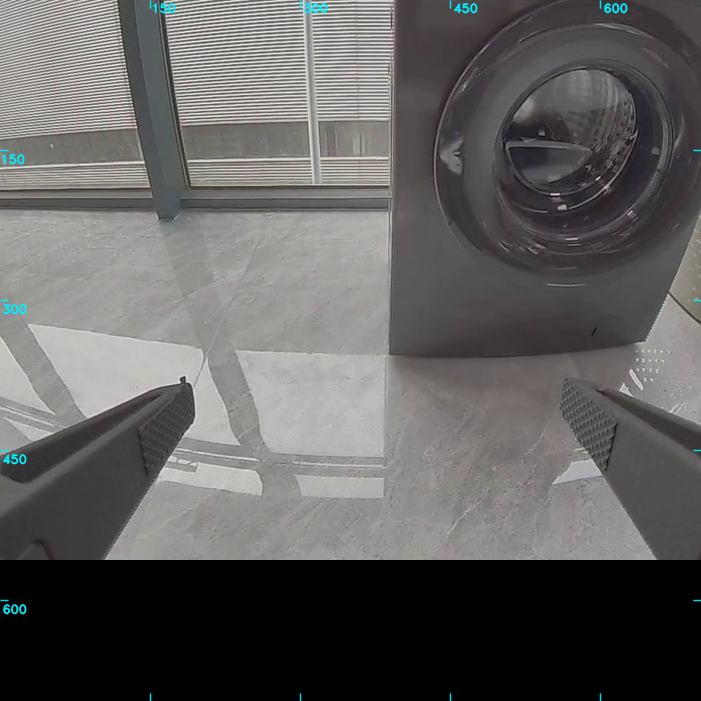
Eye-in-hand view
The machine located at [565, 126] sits 542 millimeters from the camera.
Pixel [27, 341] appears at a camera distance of 860 millimeters.
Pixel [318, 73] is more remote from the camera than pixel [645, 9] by 791 millimeters.
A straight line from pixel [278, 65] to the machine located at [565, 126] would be 966 millimeters long.
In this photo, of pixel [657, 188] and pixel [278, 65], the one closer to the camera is pixel [657, 188].
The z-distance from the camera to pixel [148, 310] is 970 millimeters.
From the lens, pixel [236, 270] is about 1104 millimeters away.
